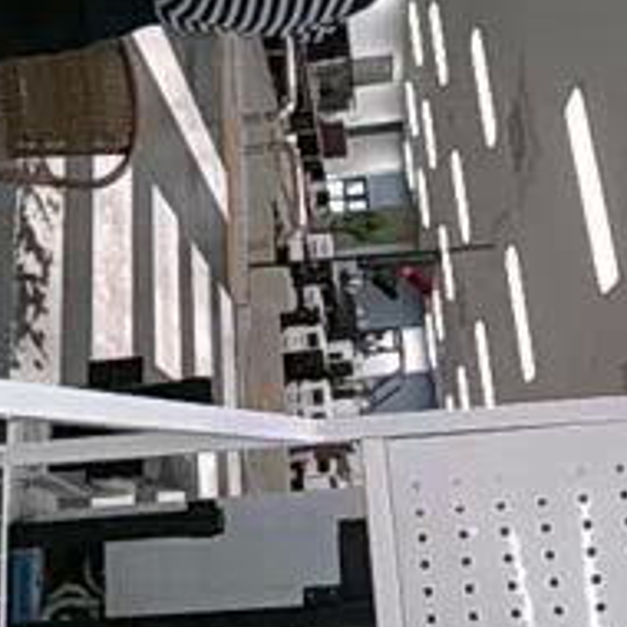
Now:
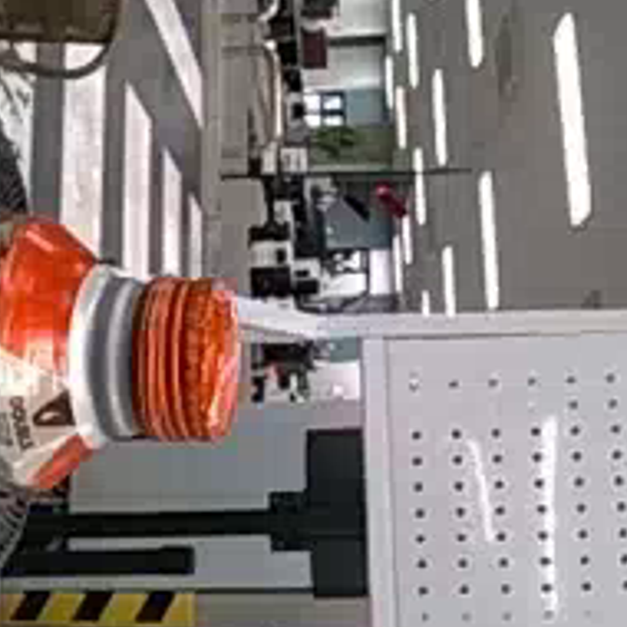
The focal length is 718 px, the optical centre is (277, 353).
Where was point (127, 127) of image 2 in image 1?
[154, 226]
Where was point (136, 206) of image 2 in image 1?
[167, 301]
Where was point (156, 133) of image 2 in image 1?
[183, 229]
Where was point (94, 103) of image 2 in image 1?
[121, 206]
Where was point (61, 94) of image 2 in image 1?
[89, 203]
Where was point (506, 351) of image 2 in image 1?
[509, 446]
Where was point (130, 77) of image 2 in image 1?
[155, 179]
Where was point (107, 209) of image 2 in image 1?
[137, 306]
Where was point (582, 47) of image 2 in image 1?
[592, 123]
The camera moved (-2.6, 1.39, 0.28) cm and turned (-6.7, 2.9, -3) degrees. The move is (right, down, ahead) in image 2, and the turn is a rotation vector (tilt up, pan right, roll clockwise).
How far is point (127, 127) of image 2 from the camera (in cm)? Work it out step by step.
In image 1: (154, 226)
Lens distortion: small
Corrected for the turn = (154, 226) rotated by (6.7, -2.9, 3) degrees = (121, 128)
Shift in x = 121 - 127 = -6 px, too small to triangulate
Estimated depth ≈ 425.2 cm
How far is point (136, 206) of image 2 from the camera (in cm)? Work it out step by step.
In image 1: (167, 301)
Lens distortion: small
Corrected for the turn = (167, 301) rotated by (6.7, -2.9, 3) degrees = (133, 208)
Shift in x = 133 - 136 = -3 px, too small to triangulate
Estimated depth ≈ 438.9 cm
